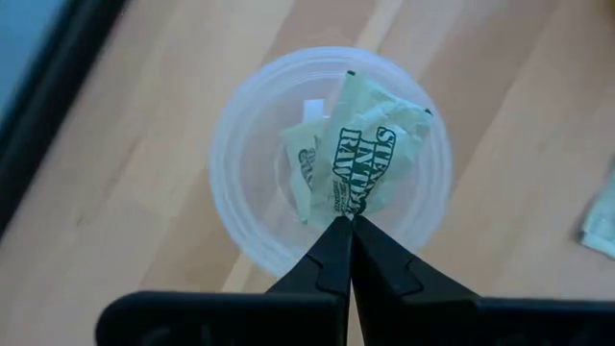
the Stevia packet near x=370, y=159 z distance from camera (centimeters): 10
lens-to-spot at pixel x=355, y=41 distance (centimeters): 19
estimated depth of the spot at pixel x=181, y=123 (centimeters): 19
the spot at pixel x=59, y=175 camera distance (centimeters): 20
